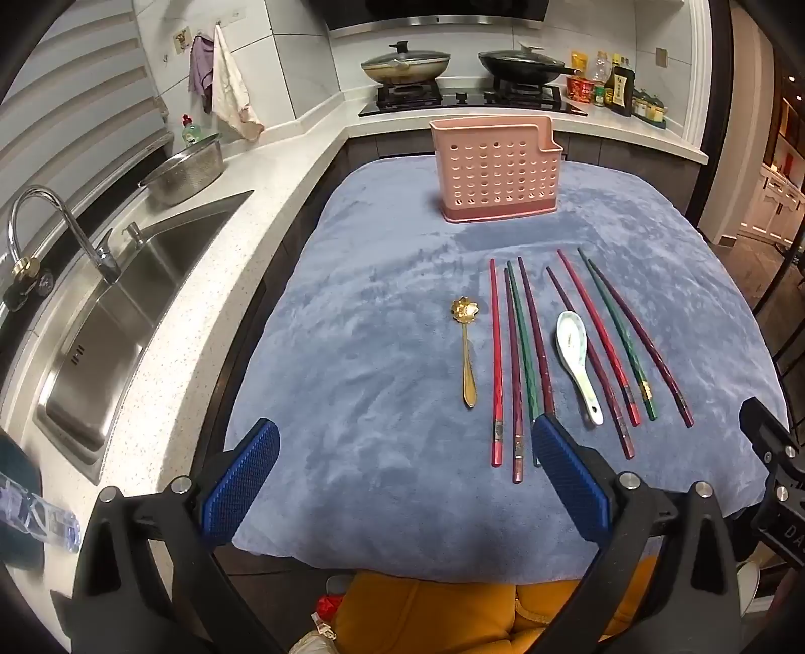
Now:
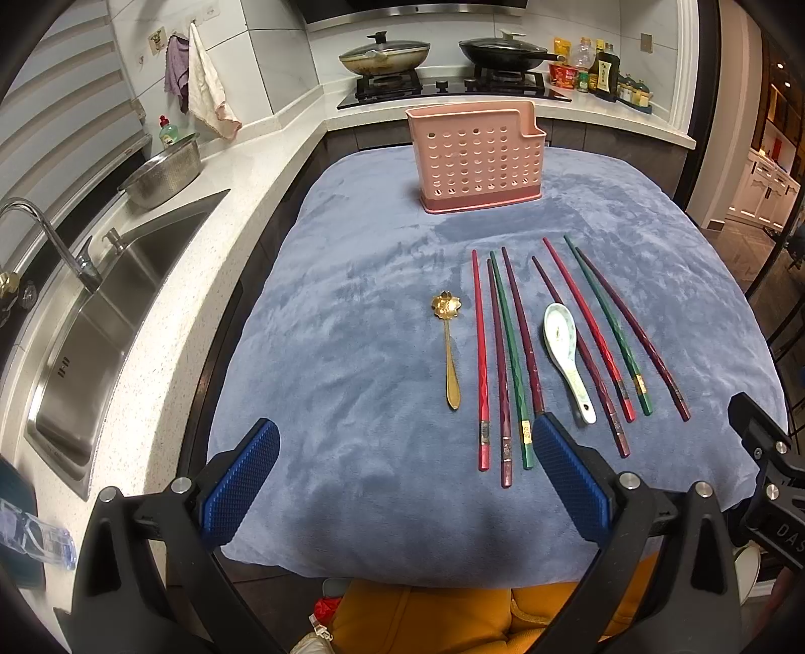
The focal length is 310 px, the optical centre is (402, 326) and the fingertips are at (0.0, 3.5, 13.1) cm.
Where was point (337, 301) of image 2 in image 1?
[360, 302]
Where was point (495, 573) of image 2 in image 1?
[505, 566]
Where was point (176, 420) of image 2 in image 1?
[197, 409]
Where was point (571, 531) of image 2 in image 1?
[574, 528]
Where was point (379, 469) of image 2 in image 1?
[398, 462]
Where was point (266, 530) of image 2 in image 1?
[282, 519]
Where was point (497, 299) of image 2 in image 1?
[513, 306]
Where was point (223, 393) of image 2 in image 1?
[244, 386]
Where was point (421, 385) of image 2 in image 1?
[440, 383]
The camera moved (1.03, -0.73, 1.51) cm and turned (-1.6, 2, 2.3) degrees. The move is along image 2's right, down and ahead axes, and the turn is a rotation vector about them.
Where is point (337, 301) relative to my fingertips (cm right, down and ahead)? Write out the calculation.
Same point in image 1: (360, 302)
Lens distortion: too large to triangulate
Depth by eye ≈ 33.3 cm
Right of the camera ≈ -7.2 cm
Down from the camera ≈ -2.7 cm
From the fingertips = (right, down, depth) - fingertips = (-7.2, -2.7, 33.3) - (0.0, 3.5, 13.1) = (-7.2, -6.2, 20.2) cm
Between the fingers? no
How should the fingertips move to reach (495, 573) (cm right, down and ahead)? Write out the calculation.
Same point in image 1: (505, 566)
Lens distortion: too large to triangulate
Depth by eye ≈ 16.3 cm
Right of the camera ≈ 6.7 cm
Down from the camera ≈ 17.9 cm
From the fingertips = (right, down, depth) - fingertips = (6.7, 17.9, 16.3) - (0.0, 3.5, 13.1) = (6.7, 14.4, 3.2) cm
Between the fingers? no
